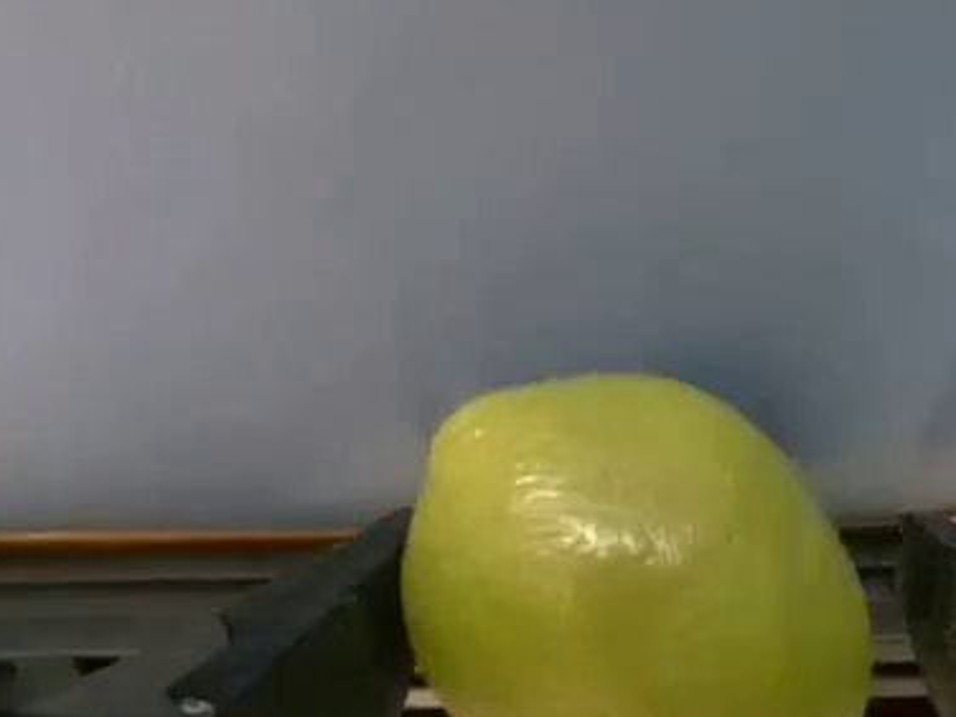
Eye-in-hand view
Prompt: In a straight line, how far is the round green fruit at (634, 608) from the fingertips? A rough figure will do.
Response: 3 centimetres

